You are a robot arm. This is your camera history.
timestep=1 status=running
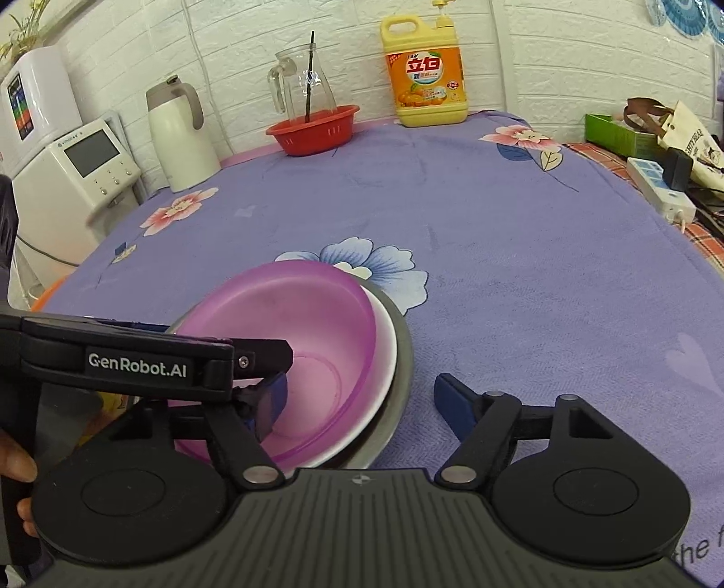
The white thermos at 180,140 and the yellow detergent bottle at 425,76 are 503 millimeters apart.
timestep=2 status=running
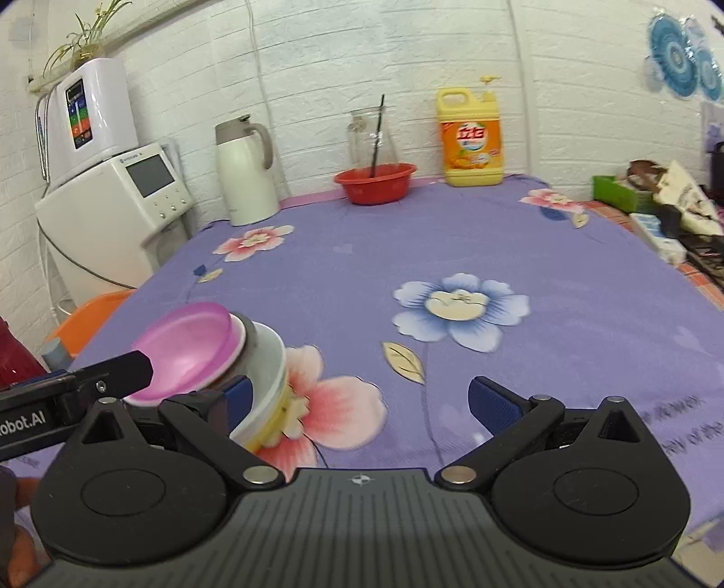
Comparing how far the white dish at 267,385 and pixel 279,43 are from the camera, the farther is pixel 279,43.
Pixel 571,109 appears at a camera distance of 686 millimeters.
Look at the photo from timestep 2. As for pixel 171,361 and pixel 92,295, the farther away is pixel 92,295.
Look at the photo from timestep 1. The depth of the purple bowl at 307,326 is 149 millimeters.
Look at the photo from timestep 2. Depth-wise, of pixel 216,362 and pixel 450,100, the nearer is pixel 216,362.
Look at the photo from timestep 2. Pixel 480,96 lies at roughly 635 millimeters from the camera.
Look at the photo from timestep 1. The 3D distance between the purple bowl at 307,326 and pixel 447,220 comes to 182 millimeters.
